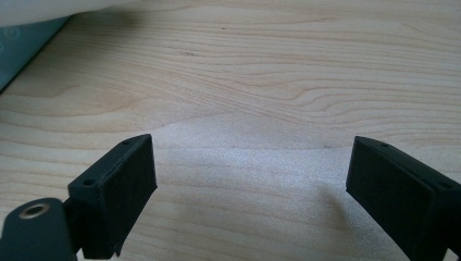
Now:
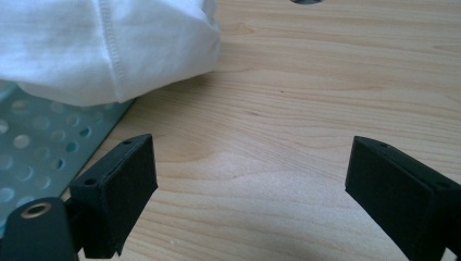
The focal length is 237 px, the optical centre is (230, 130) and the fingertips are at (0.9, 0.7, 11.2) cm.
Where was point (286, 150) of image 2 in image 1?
[225, 91]
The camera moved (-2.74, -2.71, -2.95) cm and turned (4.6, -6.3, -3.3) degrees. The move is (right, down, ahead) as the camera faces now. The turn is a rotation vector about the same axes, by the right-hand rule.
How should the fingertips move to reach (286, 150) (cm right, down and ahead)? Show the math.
In image 1: (225, 91)
Lens distortion: small
Corrected for the turn = (225, 91) rotated by (-4.6, 6.3, 3.3) degrees = (253, 111)
Disparity in y = 111 − 150 = -39 px
Pixels from centre = 111 − 130 = -19 px
Depth = (focal length × move down − pixels from centre × move ahead) ÷ disparity = (237 × (-2.71) − (-19) × (-2.95)) ÷ (-39) = (-642.27 − 56.05) ÷ (-39) = -698.32 ÷ (-39) = 17.9 cm
Right of the camera = (x − centre x) × depth ÷ focal length = (286 − 230) × 17.9 ÷ 237 = 4.2 cm
Down from the camera = (y − centre y) × depth ÷ focal length = (150 − 130) × 17.9 ÷ 237 = 1.5 cm
Offset = (right, down, depth) − fingertips = (4.2, 1.5, 17.9) − (0.9, 0.7, 11.2) = (3.3, 0.8, 6.7) cm
Between the fingers? no
